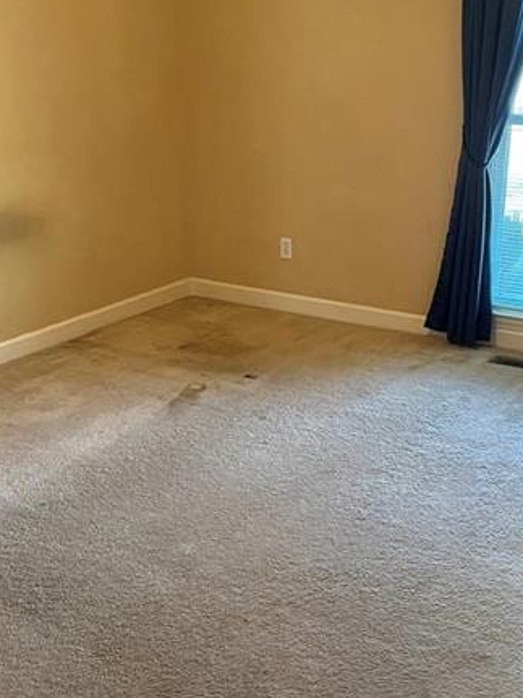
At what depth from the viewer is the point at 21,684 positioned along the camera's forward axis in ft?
7.06

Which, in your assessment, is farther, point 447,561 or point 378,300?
point 378,300

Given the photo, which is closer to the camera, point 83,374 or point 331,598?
point 331,598

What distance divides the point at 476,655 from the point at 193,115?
143 inches

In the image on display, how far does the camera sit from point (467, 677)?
210 cm

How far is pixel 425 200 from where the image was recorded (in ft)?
14.4

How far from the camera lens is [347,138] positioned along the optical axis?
178 inches

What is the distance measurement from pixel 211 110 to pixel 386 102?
1.07 meters

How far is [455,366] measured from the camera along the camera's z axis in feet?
13.5

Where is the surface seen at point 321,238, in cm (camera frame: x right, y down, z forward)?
(33, -59, 477)

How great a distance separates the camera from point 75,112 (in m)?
4.37

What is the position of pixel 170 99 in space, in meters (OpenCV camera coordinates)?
(-0.49, -1.36, 4.91)

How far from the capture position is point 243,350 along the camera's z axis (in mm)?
4376

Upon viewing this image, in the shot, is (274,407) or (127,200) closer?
(274,407)

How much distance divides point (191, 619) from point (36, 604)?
44cm

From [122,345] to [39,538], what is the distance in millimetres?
1795

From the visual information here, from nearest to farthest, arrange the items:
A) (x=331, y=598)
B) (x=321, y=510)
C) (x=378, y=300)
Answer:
(x=331, y=598), (x=321, y=510), (x=378, y=300)

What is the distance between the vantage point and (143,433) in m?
3.47

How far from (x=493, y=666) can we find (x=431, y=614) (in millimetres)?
241

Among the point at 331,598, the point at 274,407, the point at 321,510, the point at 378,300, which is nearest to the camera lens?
the point at 331,598

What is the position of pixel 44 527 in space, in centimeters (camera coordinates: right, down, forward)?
(-68, 56, 283)

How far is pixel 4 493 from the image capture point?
120 inches

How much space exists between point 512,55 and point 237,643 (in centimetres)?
287
